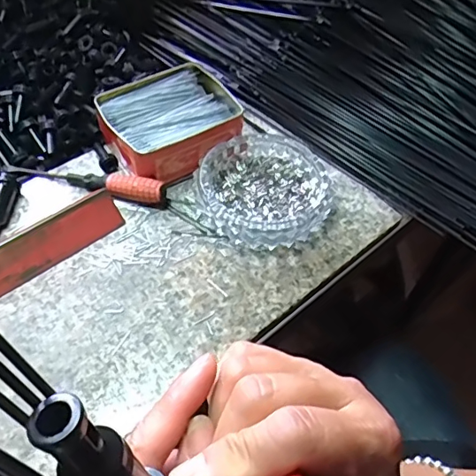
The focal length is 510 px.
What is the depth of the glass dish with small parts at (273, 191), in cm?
46.8
